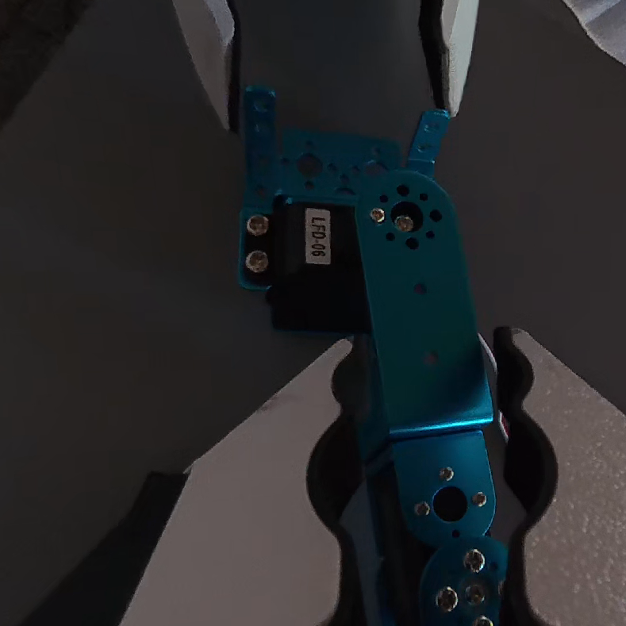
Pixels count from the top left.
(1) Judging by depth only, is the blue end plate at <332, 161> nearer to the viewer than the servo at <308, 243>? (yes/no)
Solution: No.
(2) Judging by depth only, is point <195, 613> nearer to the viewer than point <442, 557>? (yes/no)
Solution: Yes.
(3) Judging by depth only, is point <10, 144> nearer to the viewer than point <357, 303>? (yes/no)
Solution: No.
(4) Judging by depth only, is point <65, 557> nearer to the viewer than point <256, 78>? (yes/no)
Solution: Yes.
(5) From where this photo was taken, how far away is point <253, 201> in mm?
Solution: Around 203 mm.
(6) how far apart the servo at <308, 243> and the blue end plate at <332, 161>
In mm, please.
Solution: Around 54 mm.
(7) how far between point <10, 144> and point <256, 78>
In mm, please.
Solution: Around 76 mm.
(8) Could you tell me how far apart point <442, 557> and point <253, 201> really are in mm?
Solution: Around 120 mm.
